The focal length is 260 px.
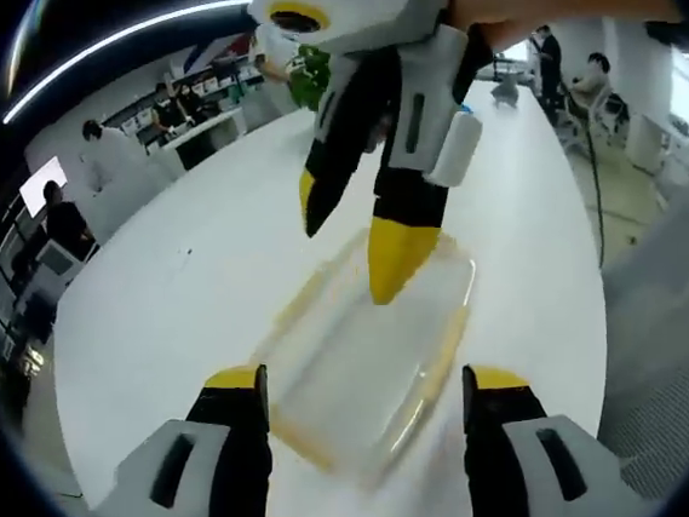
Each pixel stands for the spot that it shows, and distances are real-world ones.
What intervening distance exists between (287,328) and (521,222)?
311mm

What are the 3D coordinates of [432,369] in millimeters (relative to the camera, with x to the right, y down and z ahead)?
(70, 91, 187)

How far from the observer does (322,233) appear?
347mm

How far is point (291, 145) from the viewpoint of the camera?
27.22 inches

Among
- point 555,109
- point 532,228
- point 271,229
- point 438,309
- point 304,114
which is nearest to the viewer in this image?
point 438,309

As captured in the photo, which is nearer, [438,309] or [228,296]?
[438,309]

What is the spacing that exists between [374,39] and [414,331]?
215 mm

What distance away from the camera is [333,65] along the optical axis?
0.128 meters

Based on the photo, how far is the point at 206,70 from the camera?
10.461 ft

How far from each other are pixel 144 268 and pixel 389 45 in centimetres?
54.5

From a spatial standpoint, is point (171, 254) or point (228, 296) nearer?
point (228, 296)

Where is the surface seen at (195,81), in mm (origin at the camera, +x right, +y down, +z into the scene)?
(-2737, -3047, 3173)

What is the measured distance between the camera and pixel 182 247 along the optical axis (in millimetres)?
416

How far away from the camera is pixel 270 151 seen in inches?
27.40

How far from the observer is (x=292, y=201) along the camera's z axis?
431 millimetres

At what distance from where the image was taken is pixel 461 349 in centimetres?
19.2

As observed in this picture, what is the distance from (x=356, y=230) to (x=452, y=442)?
266 mm

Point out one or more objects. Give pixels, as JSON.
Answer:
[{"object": "long curved strip light", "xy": [116, 38]}, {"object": "pale floor", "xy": [630, 187]}]
